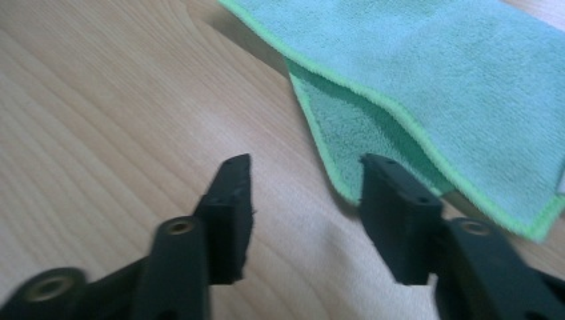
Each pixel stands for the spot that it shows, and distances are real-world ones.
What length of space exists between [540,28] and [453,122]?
0.084 m

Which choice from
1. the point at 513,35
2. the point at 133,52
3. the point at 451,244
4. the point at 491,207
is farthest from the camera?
the point at 133,52

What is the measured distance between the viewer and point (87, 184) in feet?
0.531

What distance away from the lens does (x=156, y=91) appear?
0.189 metres

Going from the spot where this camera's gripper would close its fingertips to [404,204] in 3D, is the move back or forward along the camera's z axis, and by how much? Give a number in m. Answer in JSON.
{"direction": "back", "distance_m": 0.039}

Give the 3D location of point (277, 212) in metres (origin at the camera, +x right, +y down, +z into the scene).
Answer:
(-0.002, 0.027, 0.150)

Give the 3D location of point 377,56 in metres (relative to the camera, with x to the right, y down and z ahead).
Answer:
(0.061, -0.065, 0.183)

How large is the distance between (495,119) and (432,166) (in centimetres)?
4.8

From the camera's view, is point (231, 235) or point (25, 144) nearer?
point (231, 235)

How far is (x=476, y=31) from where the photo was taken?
0.179 metres

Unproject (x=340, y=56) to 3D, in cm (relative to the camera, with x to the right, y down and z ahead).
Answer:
(3.8, -6.6, 18.6)

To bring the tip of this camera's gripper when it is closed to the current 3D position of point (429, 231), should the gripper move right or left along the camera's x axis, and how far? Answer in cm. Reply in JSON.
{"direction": "right", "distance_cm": 2.8}

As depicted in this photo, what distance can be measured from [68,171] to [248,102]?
112mm

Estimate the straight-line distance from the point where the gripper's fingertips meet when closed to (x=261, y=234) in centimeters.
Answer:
4.9

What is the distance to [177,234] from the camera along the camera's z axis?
2.62 inches

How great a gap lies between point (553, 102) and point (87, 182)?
26.1 cm

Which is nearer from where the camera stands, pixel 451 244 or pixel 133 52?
pixel 451 244

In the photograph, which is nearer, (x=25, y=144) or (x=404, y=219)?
(x=404, y=219)

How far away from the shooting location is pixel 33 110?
18.7 centimetres

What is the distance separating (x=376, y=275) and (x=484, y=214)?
0.210 ft

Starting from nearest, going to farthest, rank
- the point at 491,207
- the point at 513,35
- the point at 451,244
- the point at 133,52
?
1. the point at 451,244
2. the point at 491,207
3. the point at 513,35
4. the point at 133,52

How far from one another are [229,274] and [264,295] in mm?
67

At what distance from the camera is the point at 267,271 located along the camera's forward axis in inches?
5.44

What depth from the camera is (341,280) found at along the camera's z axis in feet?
0.443

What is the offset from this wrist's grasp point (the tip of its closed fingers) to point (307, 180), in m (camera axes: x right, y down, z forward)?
(0.005, 0.005, 0.045)

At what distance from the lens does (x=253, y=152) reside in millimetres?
166

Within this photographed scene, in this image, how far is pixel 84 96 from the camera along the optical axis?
0.623ft
